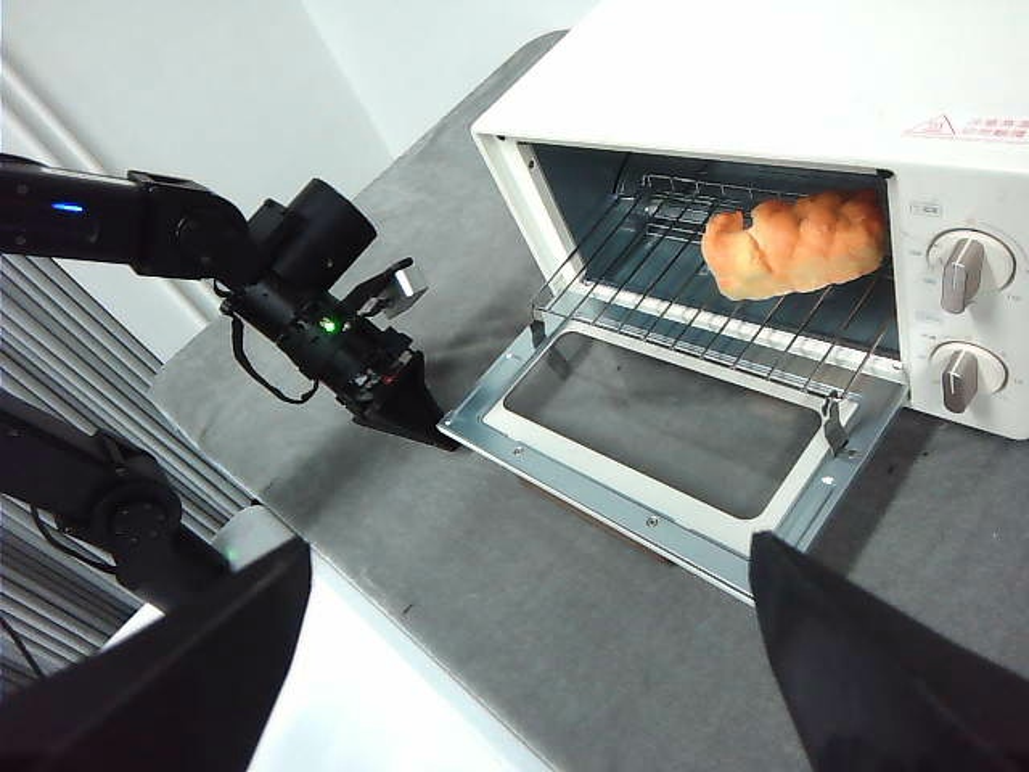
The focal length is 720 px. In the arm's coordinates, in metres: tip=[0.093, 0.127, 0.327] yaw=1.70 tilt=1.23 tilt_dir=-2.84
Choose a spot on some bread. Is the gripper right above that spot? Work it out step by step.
Bread: at (812, 242)
Spot straight below the gripper: below the image
Gap right in the image: about 0.100 m
Gap up in the image: about 0.301 m
Image right, in the arm's axes = (cos(yaw), sin(yaw)) = (cos(1.70), sin(1.70)) = (-0.129, 0.992)
Image up, in the arm's axes = (-sin(yaw), cos(yaw)) = (-0.992, -0.129)
Move = gap right * image right + gap up * image up = 0.100 * (-0.129, 0.992) + 0.301 * (-0.992, -0.129) = (-0.311, 0.060) m
Goal = tip + move = (0.093, 0.127) + (-0.311, 0.060) = (-0.218, 0.187) m
Distance to move = sqrt((-0.311)^2 + 0.060^2) = 0.317 m
Lined up (within 0.02 m)? 0.317 >= 0.02, so no
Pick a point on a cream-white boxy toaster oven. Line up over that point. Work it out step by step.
Cream-white boxy toaster oven: at (698, 418)
Spot straight below the gripper: below the image
Gap right in the image: about 0.000 m
Gap up in the image: about 0.301 m
Image right, in the arm's axes = (cos(yaw), sin(yaw)) = (cos(1.70), sin(1.70)) = (-0.129, 0.992)
Image up, in the arm's axes = (-sin(yaw), cos(yaw)) = (-0.992, -0.129)
Move = gap right * image right + gap up * image up = 0.000 * (-0.129, 0.992) + 0.301 * (-0.992, -0.129) = (-0.299, -0.039) m
Goal = tip + move = (0.093, 0.127) + (-0.299, -0.039) = (-0.206, 0.088) m
Distance to move = sqrt((-0.299)^2 + (-0.039)^2) = 0.302 m
Lined up already (within 0.02 m)? 0.302 >= 0.02, so no
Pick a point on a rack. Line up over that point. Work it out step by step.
Rack: at (780, 336)
Spot straight below the gripper: below the image
Gap right in the image: about 0.069 m
Gap up in the image: about 0.308 m
Image right, in the arm's axes = (cos(yaw), sin(yaw)) = (cos(1.70), sin(1.70)) = (-0.129, 0.992)
Image up, in the arm's axes = (-sin(yaw), cos(yaw)) = (-0.992, -0.129)
Move = gap right * image right + gap up * image up = 0.069 * (-0.129, 0.992) + 0.308 * (-0.992, -0.129) = (-0.314, 0.029) m
Goal = tip + move = (0.093, 0.127) + (-0.314, 0.029) = (-0.221, 0.156) m
Distance to move = sqrt((-0.314)^2 + 0.029^2) = 0.315 m
Lined up already (within 0.02 m)? 0.315 >= 0.02, so no
